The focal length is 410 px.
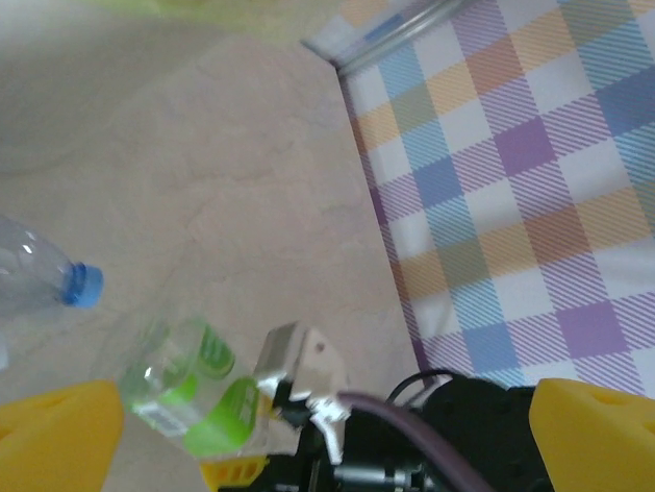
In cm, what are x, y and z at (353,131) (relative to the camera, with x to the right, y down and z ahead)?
(6.1, -26.7, 96.0)

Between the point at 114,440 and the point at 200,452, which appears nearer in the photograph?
the point at 114,440

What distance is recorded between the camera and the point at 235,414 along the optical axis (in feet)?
0.830

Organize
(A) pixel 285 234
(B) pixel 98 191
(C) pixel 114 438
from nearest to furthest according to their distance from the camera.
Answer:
(C) pixel 114 438, (B) pixel 98 191, (A) pixel 285 234

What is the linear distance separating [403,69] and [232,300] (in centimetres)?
69.6

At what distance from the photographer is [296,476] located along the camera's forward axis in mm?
245

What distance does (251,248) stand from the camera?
50.8 cm

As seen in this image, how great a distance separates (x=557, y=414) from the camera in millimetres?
84

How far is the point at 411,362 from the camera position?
77.7cm

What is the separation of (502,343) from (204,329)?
68.7 centimetres

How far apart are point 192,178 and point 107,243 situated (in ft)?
0.443

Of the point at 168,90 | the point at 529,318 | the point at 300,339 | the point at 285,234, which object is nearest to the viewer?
the point at 300,339

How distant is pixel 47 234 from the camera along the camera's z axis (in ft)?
1.040

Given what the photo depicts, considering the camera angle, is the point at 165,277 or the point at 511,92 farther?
the point at 511,92

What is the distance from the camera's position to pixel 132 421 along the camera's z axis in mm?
326

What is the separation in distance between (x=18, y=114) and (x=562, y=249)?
0.793m

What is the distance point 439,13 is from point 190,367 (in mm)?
870

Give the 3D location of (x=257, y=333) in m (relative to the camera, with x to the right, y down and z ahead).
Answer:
(-0.081, 0.101, 0.472)

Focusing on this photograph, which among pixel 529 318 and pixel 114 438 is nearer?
pixel 114 438

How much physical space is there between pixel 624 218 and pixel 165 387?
0.762m

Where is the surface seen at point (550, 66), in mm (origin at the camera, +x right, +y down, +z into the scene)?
(411, -331, 752)

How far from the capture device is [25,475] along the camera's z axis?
64 millimetres

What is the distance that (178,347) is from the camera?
239mm
